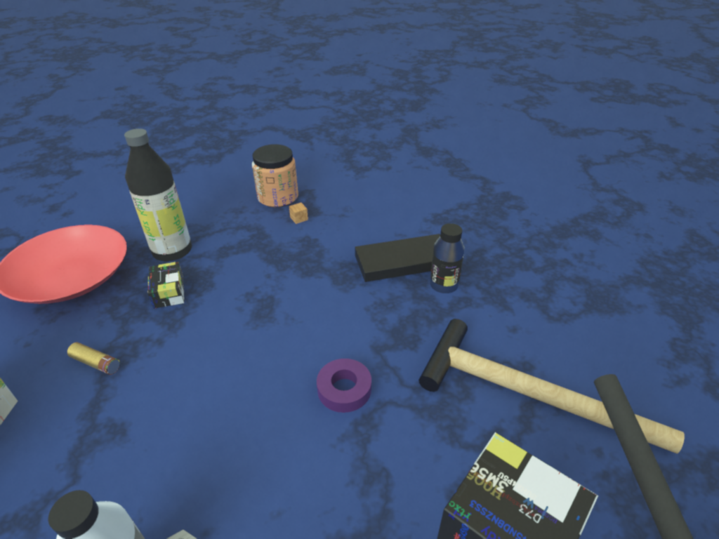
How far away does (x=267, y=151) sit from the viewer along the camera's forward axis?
2.988 ft

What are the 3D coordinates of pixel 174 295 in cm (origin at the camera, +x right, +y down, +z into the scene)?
(-27.2, 3.9, 73.1)

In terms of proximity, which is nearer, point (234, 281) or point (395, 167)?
point (234, 281)

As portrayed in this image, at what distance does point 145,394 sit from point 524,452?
474 millimetres

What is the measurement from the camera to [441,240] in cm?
71.4

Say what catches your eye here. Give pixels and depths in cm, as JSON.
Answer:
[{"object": "cube", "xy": [298, 213], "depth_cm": 89.0}, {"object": "jar", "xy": [274, 175], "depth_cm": 89.3}]

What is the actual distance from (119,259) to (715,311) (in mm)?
903

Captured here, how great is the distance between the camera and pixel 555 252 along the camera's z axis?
2.734ft

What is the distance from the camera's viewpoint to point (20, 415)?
0.599 metres

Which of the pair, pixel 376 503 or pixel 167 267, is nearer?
pixel 376 503

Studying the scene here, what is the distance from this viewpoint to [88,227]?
83.6 cm

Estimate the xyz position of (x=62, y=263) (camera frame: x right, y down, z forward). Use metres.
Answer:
(-0.484, -0.010, 0.812)

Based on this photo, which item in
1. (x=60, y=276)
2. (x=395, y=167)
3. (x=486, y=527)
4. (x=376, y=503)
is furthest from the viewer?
(x=395, y=167)

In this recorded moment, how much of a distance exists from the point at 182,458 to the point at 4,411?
23.2cm

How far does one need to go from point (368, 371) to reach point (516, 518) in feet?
1.083

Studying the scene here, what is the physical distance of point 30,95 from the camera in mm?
1379

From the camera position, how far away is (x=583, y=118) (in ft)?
4.082

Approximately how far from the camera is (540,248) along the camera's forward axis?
2.759 ft
